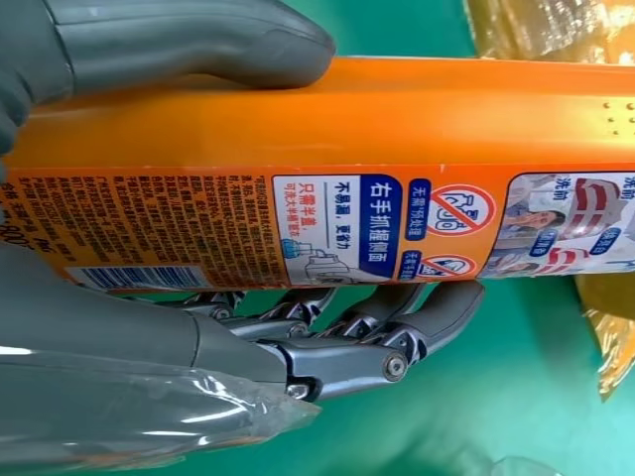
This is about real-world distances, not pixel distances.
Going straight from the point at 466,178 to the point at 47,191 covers 9.7 cm.
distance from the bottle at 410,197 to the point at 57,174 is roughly 8.0 cm
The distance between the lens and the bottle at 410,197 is 10.5 cm.
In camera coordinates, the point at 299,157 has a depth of 10.1 cm.
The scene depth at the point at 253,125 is 10.0 cm.
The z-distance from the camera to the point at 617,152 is 10.0 cm.
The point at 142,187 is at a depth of 10.5 cm.
